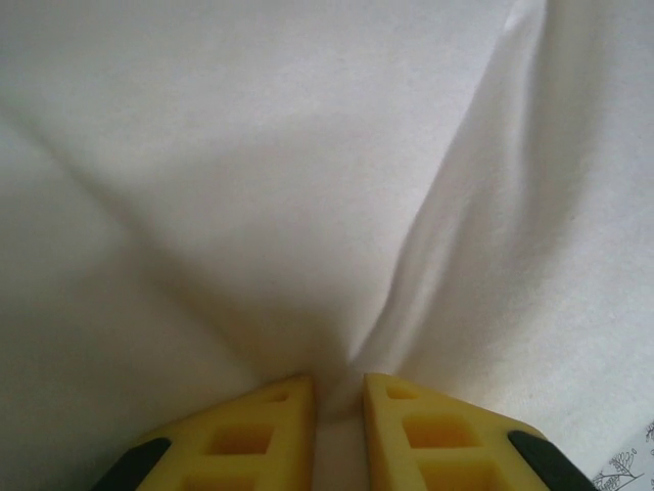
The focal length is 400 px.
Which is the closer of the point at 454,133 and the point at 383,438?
the point at 383,438

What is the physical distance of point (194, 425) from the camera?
0.222 feet

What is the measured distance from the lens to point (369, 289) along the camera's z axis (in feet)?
0.320

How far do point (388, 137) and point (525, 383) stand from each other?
7.4cm

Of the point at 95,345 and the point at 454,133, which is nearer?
the point at 95,345

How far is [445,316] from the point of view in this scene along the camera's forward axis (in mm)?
104

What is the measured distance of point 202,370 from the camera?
0.268ft

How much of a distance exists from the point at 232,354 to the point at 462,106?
8.6 centimetres

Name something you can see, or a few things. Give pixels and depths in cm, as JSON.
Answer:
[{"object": "t-shirt", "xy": [307, 185], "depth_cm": 9.4}]

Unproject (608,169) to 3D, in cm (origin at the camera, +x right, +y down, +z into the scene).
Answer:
(8.4, -2.3, 11.9)

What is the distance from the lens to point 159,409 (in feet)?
0.259

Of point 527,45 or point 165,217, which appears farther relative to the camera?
point 527,45

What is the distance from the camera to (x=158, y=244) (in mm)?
81

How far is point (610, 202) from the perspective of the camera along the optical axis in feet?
0.392

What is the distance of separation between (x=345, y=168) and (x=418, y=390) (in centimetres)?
5.3

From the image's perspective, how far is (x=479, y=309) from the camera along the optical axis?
10.6 centimetres

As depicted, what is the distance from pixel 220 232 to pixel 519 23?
0.101m

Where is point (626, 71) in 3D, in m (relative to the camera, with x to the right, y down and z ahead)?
(0.091, -0.054, 0.121)
